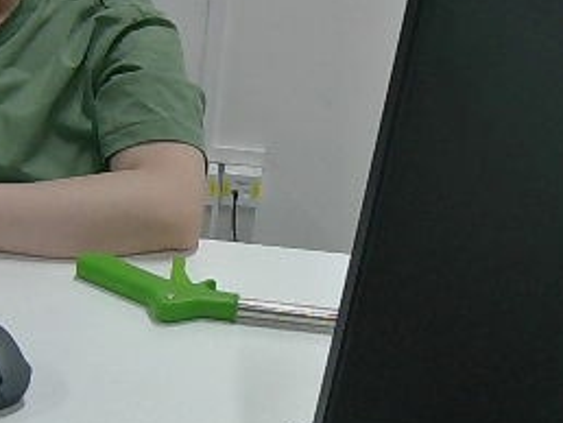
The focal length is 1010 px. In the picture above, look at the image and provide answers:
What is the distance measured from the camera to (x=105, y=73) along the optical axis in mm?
1117

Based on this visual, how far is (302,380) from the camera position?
860 mm

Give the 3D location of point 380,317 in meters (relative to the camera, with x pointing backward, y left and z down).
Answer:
(-0.428, -0.042, 0.045)

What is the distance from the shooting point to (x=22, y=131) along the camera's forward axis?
1.098 m

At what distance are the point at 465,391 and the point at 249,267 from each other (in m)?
0.589

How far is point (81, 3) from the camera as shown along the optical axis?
114.9 cm

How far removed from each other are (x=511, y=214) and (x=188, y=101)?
2.451 ft

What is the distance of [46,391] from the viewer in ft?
2.631

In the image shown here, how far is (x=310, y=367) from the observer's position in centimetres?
88.0

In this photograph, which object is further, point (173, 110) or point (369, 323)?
point (173, 110)

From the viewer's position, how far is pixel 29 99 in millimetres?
1104

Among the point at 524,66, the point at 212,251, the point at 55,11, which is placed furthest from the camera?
the point at 55,11

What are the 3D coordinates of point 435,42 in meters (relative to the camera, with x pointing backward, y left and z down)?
(-0.371, -0.057, -0.062)

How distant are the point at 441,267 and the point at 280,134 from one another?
1928mm

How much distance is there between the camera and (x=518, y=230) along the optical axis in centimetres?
42.9

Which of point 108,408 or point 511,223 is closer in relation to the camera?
point 511,223

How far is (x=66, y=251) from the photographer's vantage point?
1004 mm

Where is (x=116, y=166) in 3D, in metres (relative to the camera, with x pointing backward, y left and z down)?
(-1.079, 0.170, -0.046)

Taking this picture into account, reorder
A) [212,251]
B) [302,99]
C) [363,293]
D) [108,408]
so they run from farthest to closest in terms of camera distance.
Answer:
[302,99]
[212,251]
[108,408]
[363,293]

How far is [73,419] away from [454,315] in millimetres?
420

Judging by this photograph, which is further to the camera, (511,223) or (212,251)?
(212,251)

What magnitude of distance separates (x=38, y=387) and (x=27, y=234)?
21.9 centimetres

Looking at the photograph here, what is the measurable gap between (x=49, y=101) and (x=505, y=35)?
804mm
